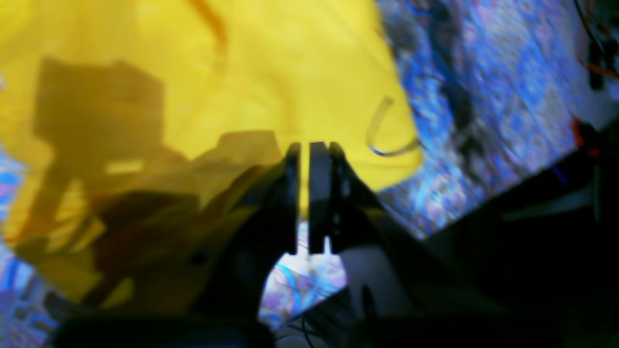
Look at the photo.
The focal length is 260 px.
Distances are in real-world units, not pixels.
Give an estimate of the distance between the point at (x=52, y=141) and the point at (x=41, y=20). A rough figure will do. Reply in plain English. Going straight from the point at (x=52, y=141) to the point at (x=41, y=20) covers 0.06 m.
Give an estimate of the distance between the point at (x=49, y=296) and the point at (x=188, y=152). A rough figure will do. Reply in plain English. Going straight from the point at (x=49, y=296) to the point at (x=188, y=152) covers 0.11 m.
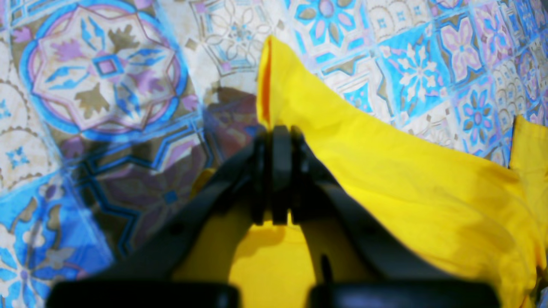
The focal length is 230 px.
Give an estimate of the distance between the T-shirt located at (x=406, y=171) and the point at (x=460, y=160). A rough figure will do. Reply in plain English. Going straight from the T-shirt located at (x=406, y=171) to the point at (x=460, y=160) covers 0.09 m.
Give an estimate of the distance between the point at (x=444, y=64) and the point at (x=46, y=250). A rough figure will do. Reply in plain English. Going straight from the point at (x=444, y=64) to the point at (x=46, y=250) covers 0.39 m.
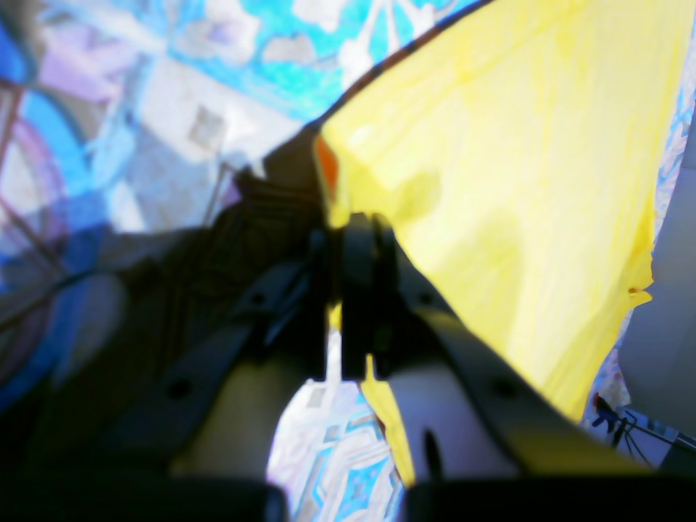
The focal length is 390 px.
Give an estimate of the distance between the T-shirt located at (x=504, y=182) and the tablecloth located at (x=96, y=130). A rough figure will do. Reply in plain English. Going straight from the T-shirt located at (x=504, y=182) to the tablecloth located at (x=96, y=130) covers 0.17 m.
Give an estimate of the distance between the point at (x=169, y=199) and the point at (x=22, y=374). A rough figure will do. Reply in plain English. Going straight from the point at (x=169, y=199) to the point at (x=22, y=374) covers 0.04 m.
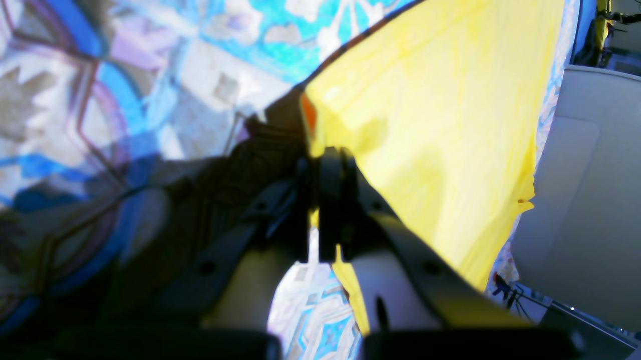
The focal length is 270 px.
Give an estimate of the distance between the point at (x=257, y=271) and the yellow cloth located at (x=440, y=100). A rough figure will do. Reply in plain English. Going straight from the point at (x=257, y=271) to the yellow cloth located at (x=440, y=100) covers 0.16 m.
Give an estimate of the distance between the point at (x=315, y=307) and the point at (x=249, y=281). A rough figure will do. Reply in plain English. Going straight from the point at (x=315, y=307) to the point at (x=249, y=281) covers 0.10 m.
